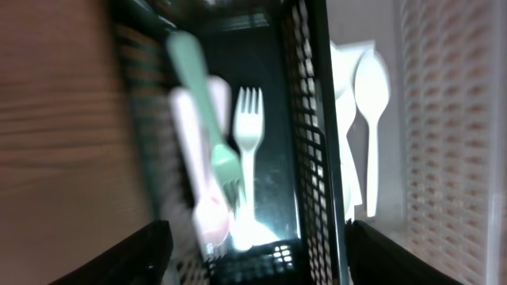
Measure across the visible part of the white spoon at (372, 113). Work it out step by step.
Physical size ≈ 16.9 cm
Edges: (372, 51), (372, 216)
Apparent size = 216 - 51 = 165 px
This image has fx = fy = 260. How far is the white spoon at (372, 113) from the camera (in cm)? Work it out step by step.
Distance from the camera = focal length · physical size / apparent size = 260 · 16.9 / 165 = 26.6 cm
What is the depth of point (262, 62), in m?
0.226
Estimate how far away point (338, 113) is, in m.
0.248
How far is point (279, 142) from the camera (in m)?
0.241
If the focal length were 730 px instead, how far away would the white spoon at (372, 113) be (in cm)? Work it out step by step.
Distance from the camera = focal length · physical size / apparent size = 730 · 16.9 / 165 = 74.8 cm
